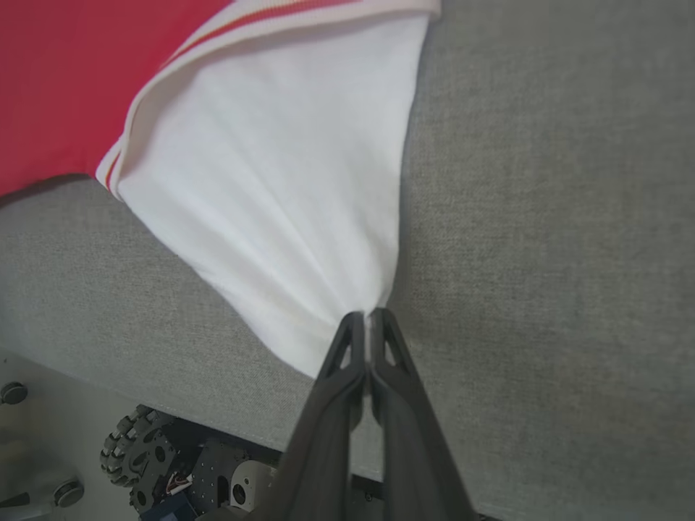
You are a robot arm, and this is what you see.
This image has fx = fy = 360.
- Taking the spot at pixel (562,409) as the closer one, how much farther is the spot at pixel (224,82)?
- About 0.056 m.
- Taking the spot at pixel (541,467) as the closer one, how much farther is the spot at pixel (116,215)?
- About 0.113 m.
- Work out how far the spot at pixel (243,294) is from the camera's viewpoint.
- I'd say 0.154 m.
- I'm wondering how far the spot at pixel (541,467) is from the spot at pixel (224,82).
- Roughly 0.186 m in a straight line.
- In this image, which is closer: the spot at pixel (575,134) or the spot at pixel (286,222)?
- The nearer one is the spot at pixel (575,134).
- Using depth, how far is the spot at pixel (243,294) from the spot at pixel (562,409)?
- Estimated: 0.125 m.
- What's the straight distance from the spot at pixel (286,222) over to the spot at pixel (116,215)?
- 0.134 m or so.
